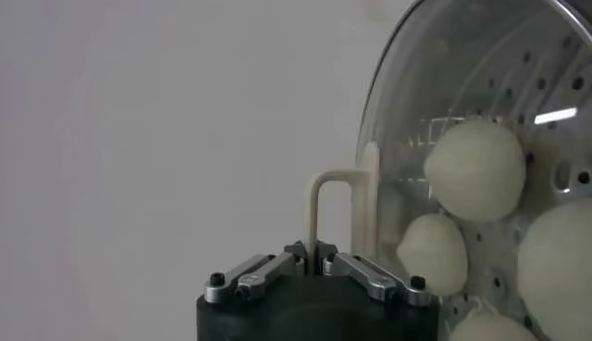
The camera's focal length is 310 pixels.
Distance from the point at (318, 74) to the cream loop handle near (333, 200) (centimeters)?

21.6 cm

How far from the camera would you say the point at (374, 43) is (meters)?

0.518 m

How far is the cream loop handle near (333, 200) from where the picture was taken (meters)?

0.532 m

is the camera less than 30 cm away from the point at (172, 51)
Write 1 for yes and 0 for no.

0

